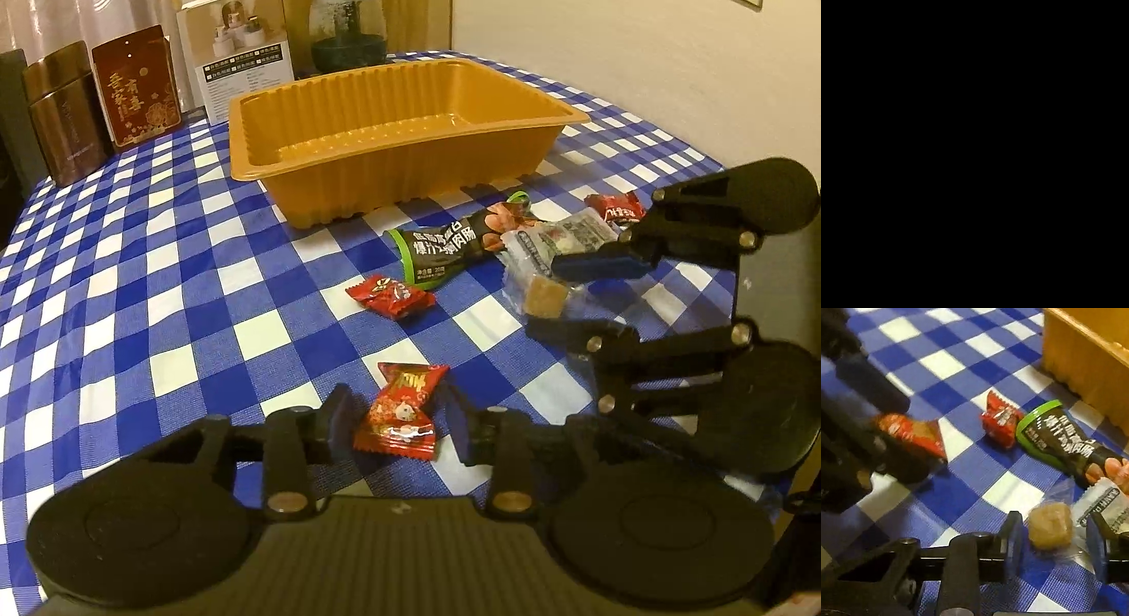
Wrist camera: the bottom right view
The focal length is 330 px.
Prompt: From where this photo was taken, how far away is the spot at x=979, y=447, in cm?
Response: 20.0 cm

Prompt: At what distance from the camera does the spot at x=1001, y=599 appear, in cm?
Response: 14.0 cm

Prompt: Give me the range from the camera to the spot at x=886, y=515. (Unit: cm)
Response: 15.7 cm

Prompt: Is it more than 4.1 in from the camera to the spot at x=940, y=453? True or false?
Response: true

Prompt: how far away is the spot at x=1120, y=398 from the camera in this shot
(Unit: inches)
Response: 9.3 in

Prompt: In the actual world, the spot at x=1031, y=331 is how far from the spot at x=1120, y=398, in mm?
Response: 131 mm

